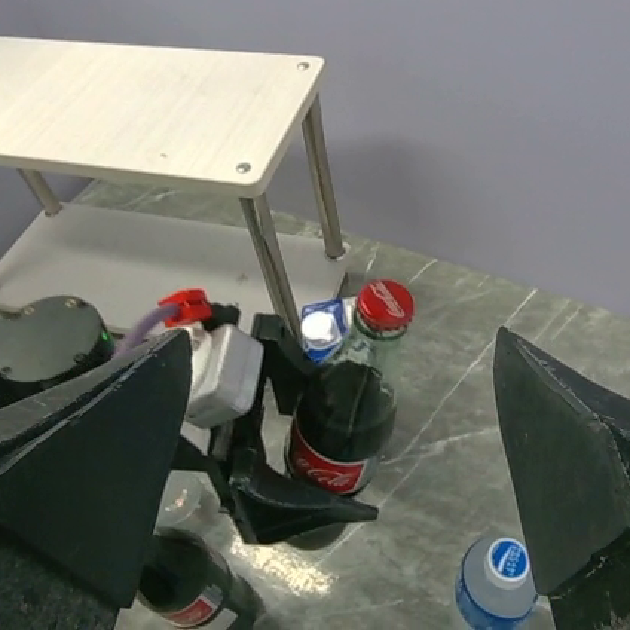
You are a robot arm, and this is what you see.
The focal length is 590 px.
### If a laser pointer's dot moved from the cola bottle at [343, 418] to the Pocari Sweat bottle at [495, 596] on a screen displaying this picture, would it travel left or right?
right

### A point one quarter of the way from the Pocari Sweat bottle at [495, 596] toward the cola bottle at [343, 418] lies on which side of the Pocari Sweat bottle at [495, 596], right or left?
left

